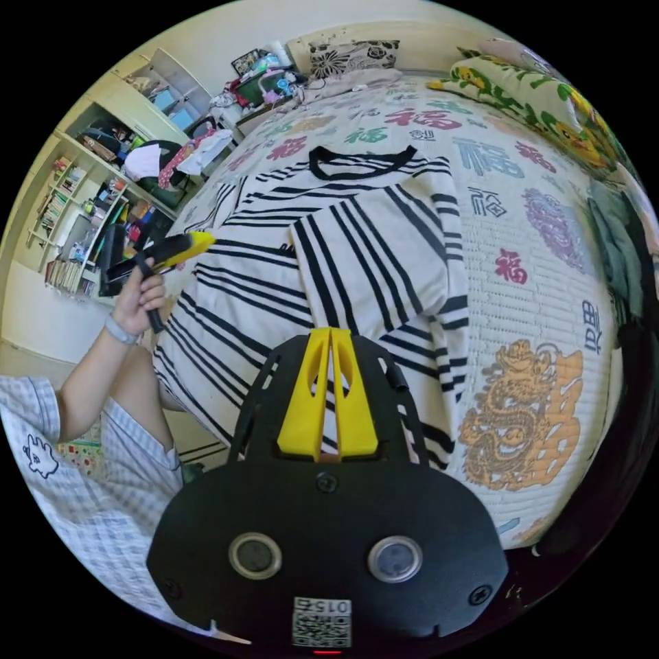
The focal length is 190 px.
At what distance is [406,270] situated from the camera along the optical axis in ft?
0.651

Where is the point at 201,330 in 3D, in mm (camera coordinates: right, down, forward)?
(-233, -7, 303)

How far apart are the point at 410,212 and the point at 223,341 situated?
327mm

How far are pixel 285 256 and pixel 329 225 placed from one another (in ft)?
0.255

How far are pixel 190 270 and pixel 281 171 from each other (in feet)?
1.043

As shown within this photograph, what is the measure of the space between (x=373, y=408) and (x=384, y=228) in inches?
9.01

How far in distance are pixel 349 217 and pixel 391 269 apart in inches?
4.12

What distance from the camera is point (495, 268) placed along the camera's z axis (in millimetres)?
168

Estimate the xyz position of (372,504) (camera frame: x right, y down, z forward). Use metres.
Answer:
(0.011, 0.045, 0.039)

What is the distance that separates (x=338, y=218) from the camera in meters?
0.247

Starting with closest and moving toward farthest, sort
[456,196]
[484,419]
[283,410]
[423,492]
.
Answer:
1. [423,492]
2. [283,410]
3. [484,419]
4. [456,196]

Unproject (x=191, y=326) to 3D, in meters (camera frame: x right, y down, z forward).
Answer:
(-0.269, -0.015, 0.319)

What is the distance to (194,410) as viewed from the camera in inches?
11.23

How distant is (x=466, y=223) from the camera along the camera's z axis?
0.190 meters

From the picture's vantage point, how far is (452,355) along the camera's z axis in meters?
0.158

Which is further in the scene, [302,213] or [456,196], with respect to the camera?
[302,213]

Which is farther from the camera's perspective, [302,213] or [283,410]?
[302,213]

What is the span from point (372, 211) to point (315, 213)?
3.48 inches

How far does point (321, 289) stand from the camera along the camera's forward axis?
0.747ft

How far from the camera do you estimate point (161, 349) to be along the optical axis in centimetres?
34.9

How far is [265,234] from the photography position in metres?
0.293

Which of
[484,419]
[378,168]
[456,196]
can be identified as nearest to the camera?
[484,419]

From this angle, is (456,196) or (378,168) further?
(378,168)
